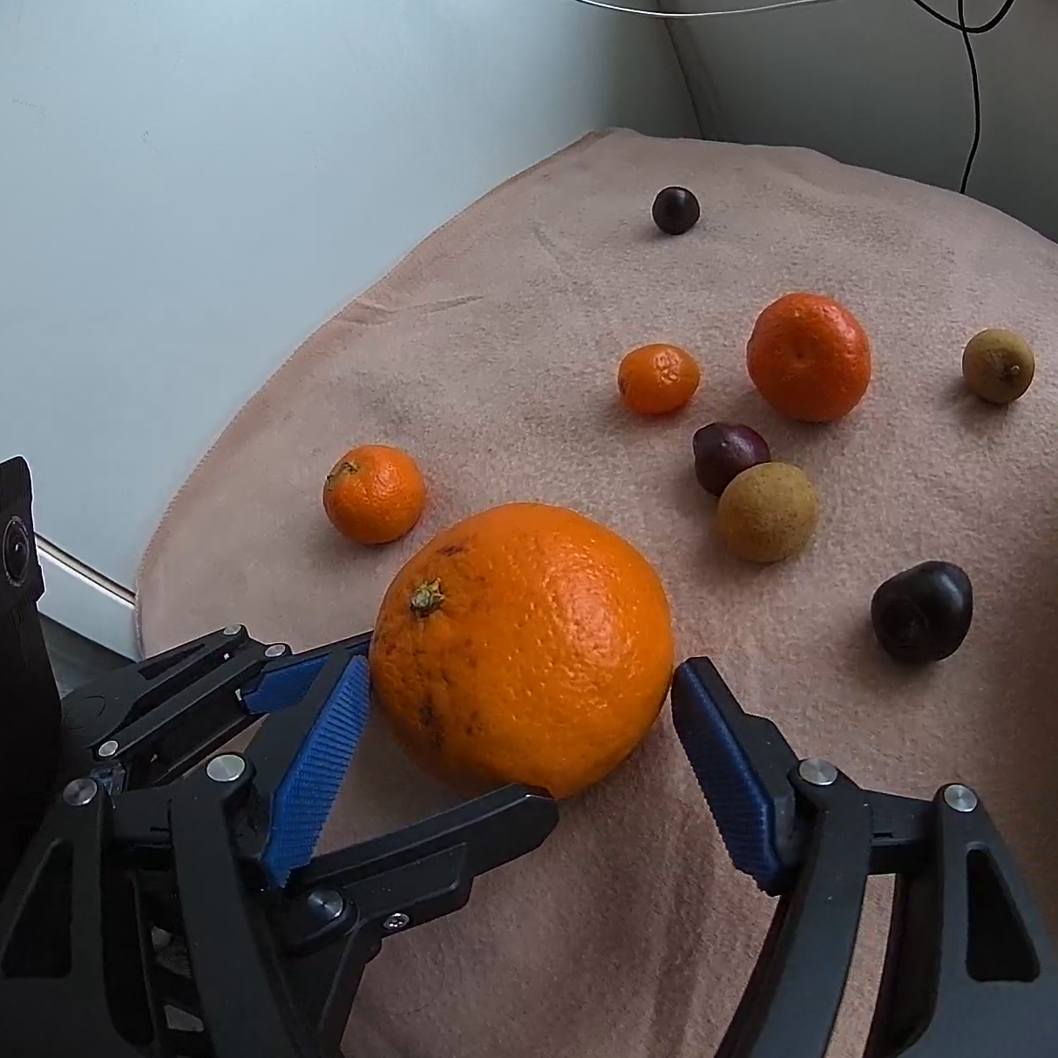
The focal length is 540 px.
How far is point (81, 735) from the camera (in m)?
0.108
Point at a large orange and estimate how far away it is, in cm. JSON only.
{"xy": [519, 656], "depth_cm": 9.9}
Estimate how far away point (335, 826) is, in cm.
14.3
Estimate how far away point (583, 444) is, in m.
0.185
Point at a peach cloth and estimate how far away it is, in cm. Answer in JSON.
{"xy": [587, 979], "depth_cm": 9.5}
